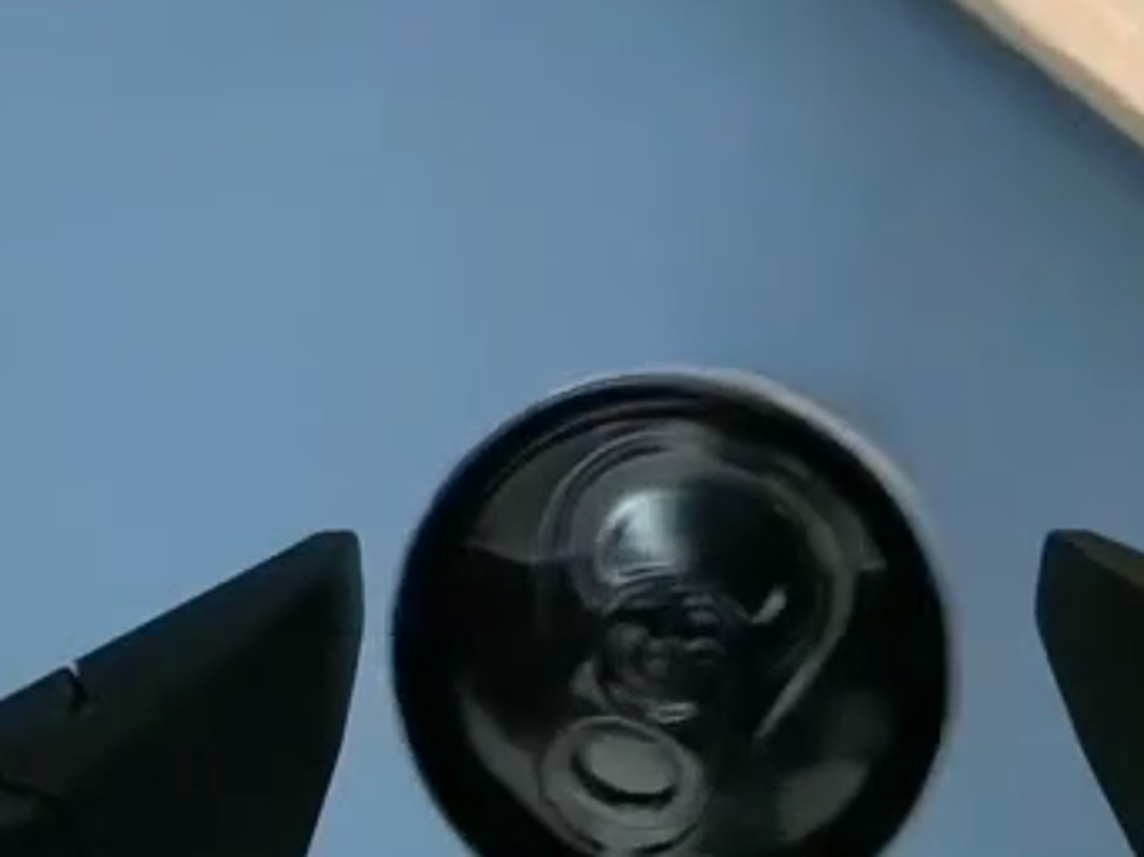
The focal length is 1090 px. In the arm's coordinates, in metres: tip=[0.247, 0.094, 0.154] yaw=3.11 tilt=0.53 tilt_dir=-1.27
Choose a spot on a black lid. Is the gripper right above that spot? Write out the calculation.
Black lid: at (674, 657)
Going straight down, the gripper lands at: (701, 579)
Offset right in the picture ≈ -0.002 m
Offset up in the picture ≈ -0.008 m
Picture right, in the arm's axes = (cos(yaw), sin(yaw)) = (cos(3.11), sin(3.11)) = (-1.000, 0.032)
Picture up, in the arm's axes = (-sin(yaw), cos(yaw)) = (-0.032, -1.000)
Move = offset right × picture right + offset up × picture up = -0.002 × (-1.000, 0.032) + (-0.008) × (-0.032, -1.000) = (0.002, 0.008) m
Goal = tip + move = (0.247, 0.094) + (0.002, 0.008) = (0.249, 0.102) m
Distance to move = √(0.002² + 0.008²) = 0.008 m
Lined up (within 0.02 m)? 0.008 < 0.02, so yes
